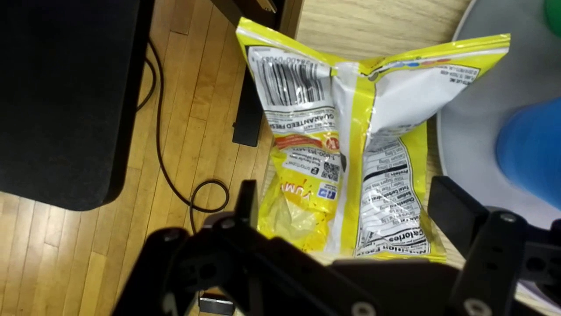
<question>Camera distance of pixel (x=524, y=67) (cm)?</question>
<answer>20.3 centimeters</answer>
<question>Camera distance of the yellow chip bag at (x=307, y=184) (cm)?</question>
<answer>18.2 centimeters</answer>
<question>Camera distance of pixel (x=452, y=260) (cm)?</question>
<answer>21.7 centimeters</answer>
